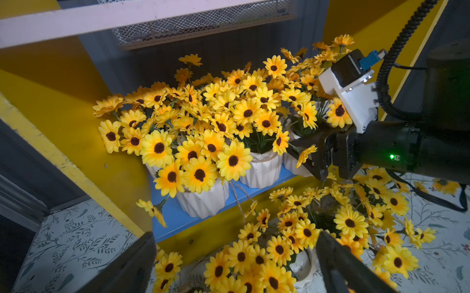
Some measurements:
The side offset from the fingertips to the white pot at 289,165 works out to 10 centimeters to the right.
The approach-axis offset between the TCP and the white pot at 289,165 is 20 centimeters.
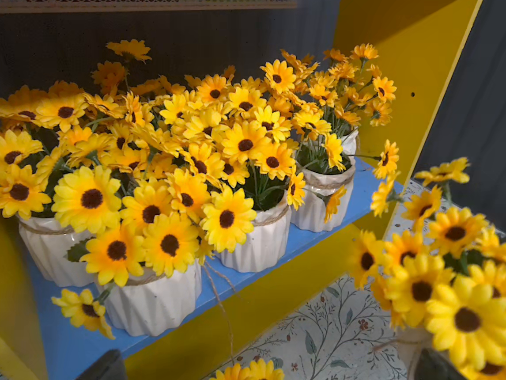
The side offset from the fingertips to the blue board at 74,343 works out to 17 centimeters to the left.
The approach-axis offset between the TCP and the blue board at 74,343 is 11 centimeters.
